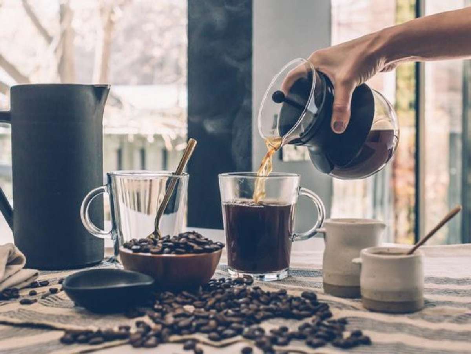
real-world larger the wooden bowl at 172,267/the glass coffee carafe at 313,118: glass coffee carafe
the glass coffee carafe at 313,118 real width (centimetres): 10
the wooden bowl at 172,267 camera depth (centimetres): 101
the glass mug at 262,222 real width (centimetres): 11
